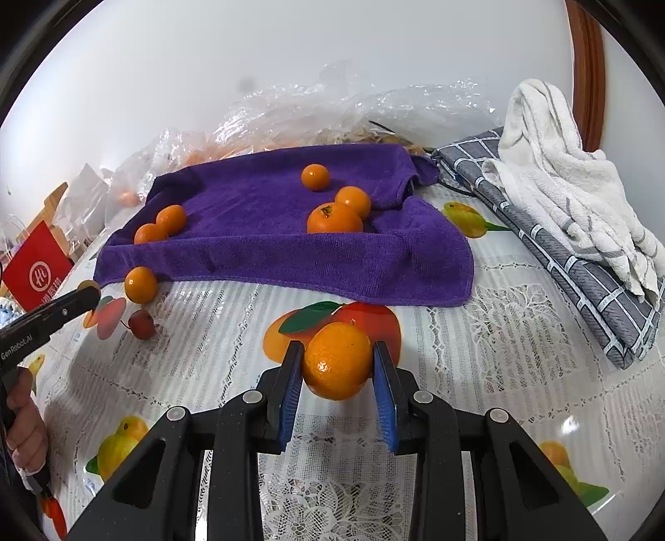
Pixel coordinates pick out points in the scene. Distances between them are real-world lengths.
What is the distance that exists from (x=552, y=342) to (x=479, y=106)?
299 millimetres

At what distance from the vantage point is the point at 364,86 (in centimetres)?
28.1

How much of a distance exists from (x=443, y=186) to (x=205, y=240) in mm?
265

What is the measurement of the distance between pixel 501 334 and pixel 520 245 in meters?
0.11

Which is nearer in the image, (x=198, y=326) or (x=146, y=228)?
(x=198, y=326)

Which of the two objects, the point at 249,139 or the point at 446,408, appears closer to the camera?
the point at 446,408

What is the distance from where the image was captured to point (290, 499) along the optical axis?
0.09 m

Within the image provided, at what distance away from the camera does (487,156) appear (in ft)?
0.81

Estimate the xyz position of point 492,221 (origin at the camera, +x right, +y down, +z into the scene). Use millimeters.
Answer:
(155, -62, 218)

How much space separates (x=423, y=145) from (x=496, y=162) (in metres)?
0.16

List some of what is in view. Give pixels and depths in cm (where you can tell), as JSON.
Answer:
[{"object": "purple towel", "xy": [291, 259], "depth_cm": 17.0}, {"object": "grey checked cloth", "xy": [582, 265]}, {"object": "fruit-printed lace cloth", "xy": [478, 374]}, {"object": "red box", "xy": [38, 270]}]

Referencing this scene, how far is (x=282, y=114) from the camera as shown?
33.0cm

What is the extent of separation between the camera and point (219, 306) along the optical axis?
0.18m

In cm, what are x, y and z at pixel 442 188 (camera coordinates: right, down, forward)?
(12.4, -11.3, 27.2)

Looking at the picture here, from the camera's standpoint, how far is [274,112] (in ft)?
1.08

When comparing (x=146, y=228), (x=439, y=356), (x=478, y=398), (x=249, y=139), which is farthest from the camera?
(x=249, y=139)

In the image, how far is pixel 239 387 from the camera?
0.433ft

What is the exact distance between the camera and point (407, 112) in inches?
10.37
